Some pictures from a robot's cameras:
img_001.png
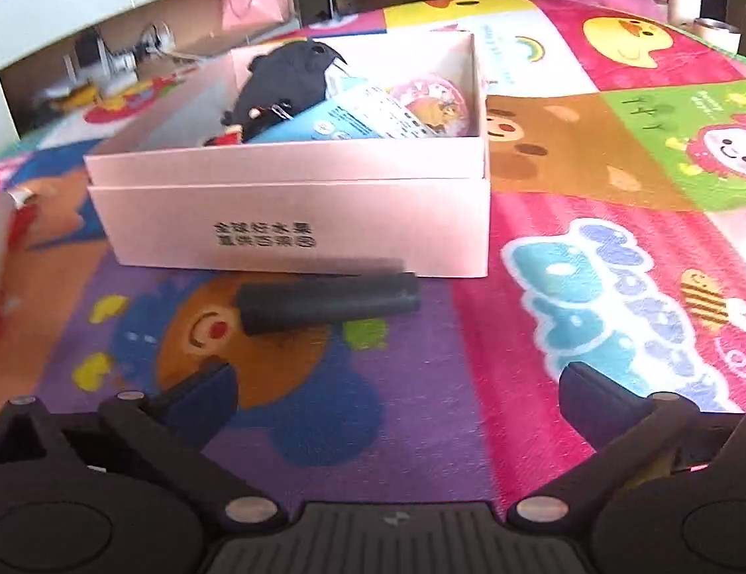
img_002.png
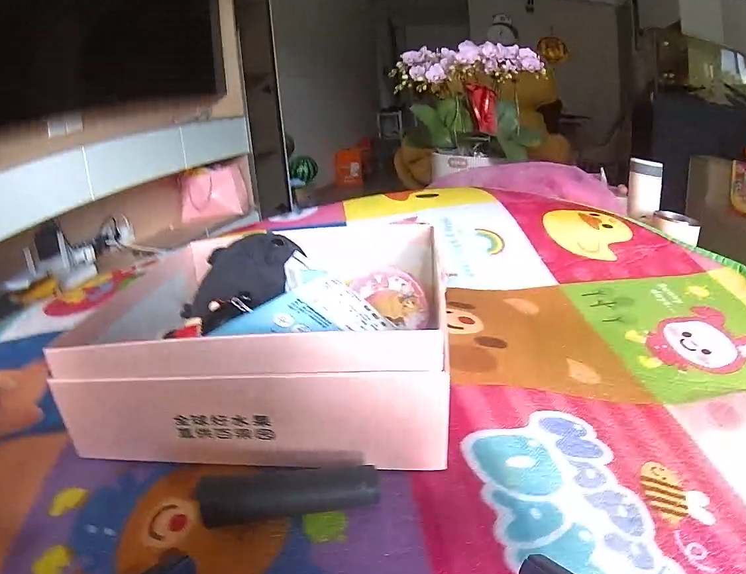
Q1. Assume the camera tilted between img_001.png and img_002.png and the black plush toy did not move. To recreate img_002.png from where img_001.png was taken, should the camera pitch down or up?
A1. Up

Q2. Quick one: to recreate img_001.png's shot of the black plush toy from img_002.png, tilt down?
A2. Yes

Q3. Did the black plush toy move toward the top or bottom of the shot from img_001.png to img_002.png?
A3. Bottom

